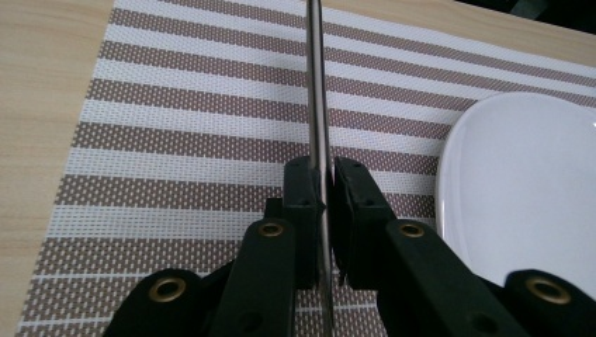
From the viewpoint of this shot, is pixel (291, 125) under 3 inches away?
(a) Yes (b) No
(b)
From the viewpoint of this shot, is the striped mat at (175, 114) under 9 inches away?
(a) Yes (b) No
(a)
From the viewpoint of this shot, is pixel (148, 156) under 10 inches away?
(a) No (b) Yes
(b)
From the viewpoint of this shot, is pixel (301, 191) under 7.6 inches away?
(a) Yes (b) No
(a)
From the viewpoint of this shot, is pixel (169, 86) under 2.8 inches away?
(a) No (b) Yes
(a)
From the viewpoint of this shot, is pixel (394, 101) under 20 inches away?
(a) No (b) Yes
(b)
